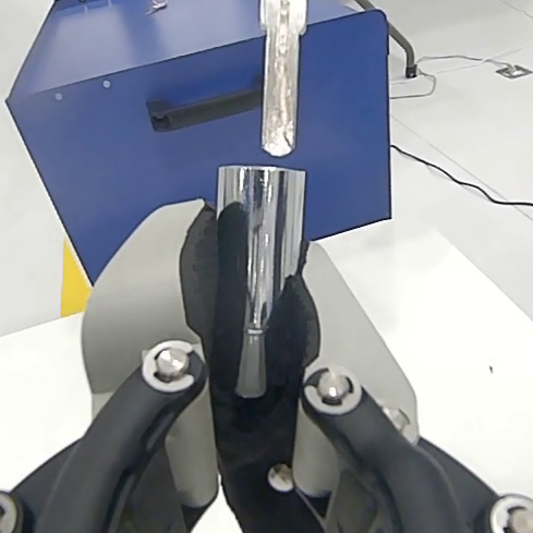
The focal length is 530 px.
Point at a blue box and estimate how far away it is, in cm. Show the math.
Position in the image: (130, 100)
Endpoints: (27, 143), (387, 78)
Span in pixels = √((387 − 27)² + (143 − 78)²) = 366 px
Actual span ≈ 39.9 cm
Distance from the camera = focal length × actual span ÷ span in pixels = 530 × 39.9 ÷ 366 = 57.8 cm
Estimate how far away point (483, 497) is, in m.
0.08
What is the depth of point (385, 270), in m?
0.54
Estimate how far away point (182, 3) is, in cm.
80.2
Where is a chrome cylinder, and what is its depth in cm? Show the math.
Position in the image: (266, 200)
Endpoints: (255, 397), (262, 167)
Span in pixels = √((262 − 255)² + (397 − 167)²) = 230 px
Actual span ≈ 5.2 cm
Distance from the camera = focal length × actual span ÷ span in pixels = 530 × 5.2 ÷ 230 = 12.0 cm
